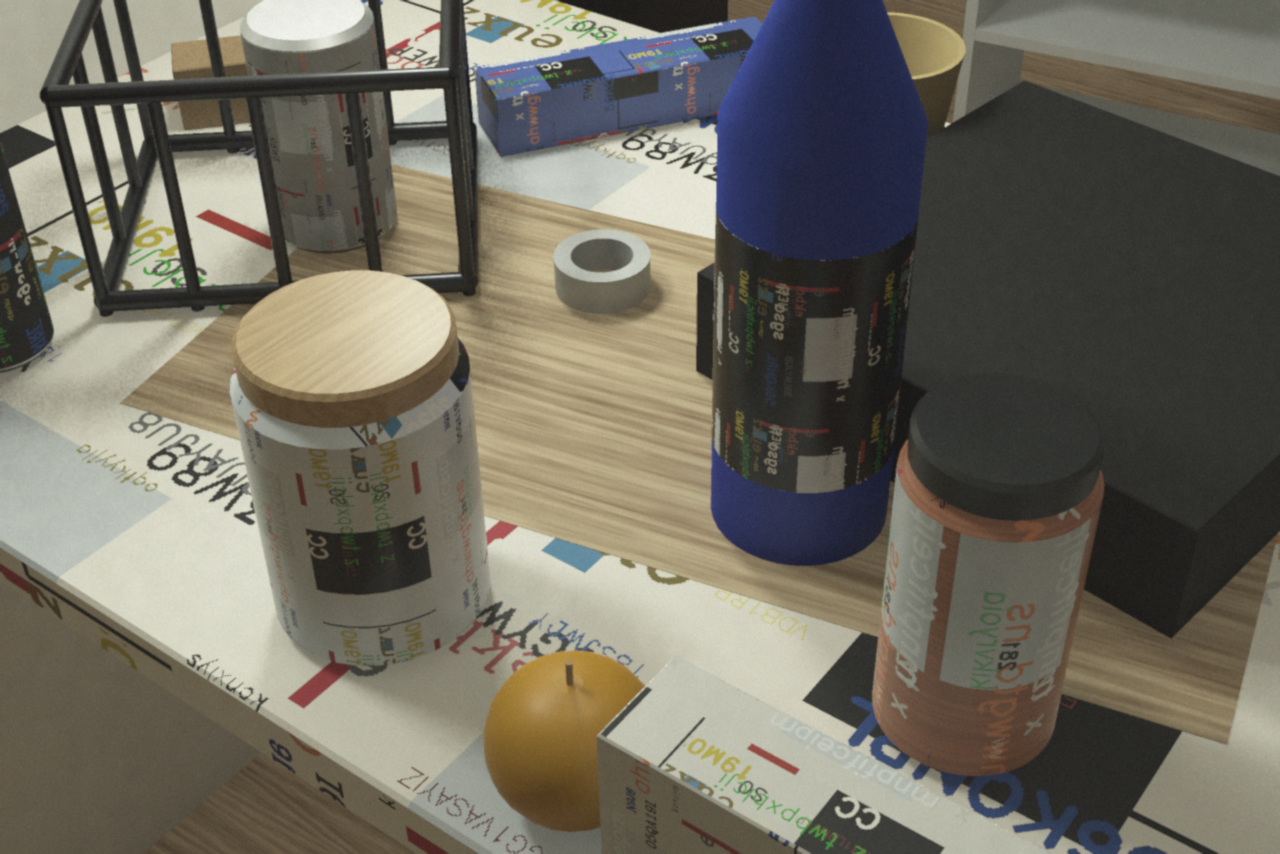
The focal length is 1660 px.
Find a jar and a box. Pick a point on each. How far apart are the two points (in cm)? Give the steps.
Jar: at (363, 465), depth ≈ 57.9 cm
Box: at (610, 86), depth ≈ 95.8 cm
Difference in the image plane ≈ 22.4 cm
Depth difference = 95.8 − 57.9 = 37.9 cm
Distance = √(difference in the image plane² + depth difference²) = √(22.4² + 37.9²) = 44.0 cm
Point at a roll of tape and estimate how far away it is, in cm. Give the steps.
Location: (605, 285)
Opposite edges: (554, 271), (650, 271)
Size in the image = 650 − 554 = 96 px
True size ≈ 4.8 cm
Distance = focal length × true size ÷ size in the image = 1660 × 4.8 ÷ 96 = 83.0 cm
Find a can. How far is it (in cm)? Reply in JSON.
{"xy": [320, 120], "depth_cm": 82.9}
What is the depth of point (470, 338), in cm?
81.9
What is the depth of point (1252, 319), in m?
0.72
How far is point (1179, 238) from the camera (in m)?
0.78
